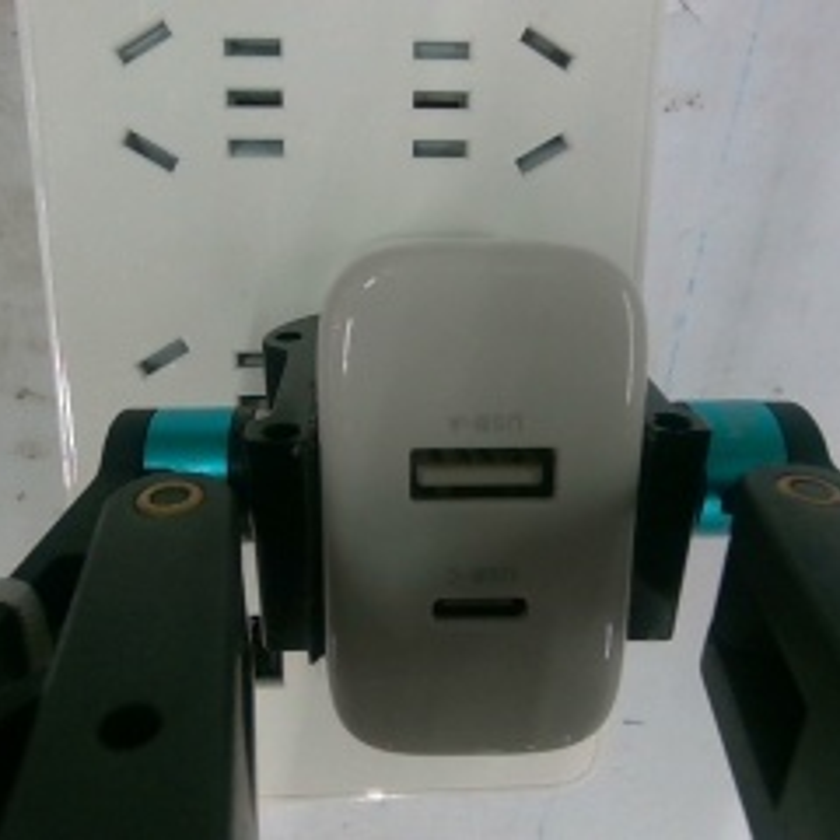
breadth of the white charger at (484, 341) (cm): 3.5
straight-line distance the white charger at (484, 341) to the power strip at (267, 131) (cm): 4.6
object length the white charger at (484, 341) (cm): 6.0
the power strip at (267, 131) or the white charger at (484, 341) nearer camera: white charger
